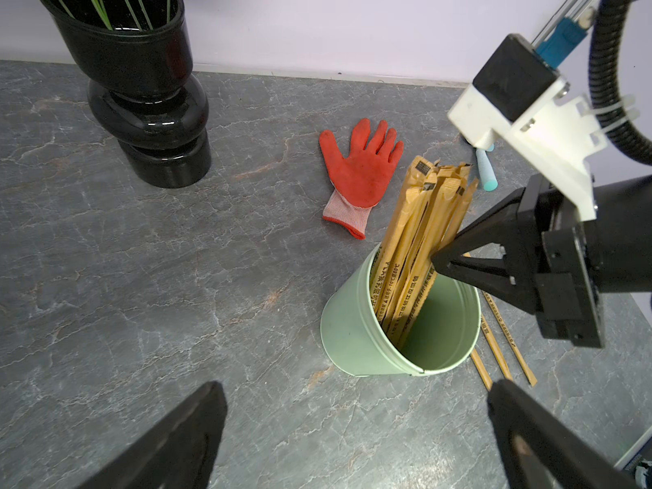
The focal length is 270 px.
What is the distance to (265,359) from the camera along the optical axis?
0.312 meters

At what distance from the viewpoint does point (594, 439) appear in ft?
1.183

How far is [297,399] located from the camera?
30.3cm

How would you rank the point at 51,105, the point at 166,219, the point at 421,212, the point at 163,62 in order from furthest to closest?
the point at 51,105, the point at 166,219, the point at 163,62, the point at 421,212

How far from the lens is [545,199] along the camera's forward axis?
0.448ft

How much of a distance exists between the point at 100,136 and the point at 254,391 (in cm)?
34.7

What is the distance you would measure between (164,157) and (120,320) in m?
0.165

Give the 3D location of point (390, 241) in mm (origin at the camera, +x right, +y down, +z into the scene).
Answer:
(49, -2, 202)

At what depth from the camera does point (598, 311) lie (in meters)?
0.128

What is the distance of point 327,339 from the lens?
30.9 centimetres

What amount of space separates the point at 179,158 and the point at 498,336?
0.480 m

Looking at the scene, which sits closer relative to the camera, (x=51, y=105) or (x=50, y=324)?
(x=50, y=324)

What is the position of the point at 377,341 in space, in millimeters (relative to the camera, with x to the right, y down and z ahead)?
(37, 65, 194)

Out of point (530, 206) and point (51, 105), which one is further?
point (51, 105)

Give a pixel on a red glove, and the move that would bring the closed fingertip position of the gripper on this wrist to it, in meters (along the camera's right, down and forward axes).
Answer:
(360, 168), offset (0.048, -0.163, 0.343)

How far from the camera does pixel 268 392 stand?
0.300 metres

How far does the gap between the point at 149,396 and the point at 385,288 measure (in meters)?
0.244

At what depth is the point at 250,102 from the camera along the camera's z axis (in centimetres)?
45.1
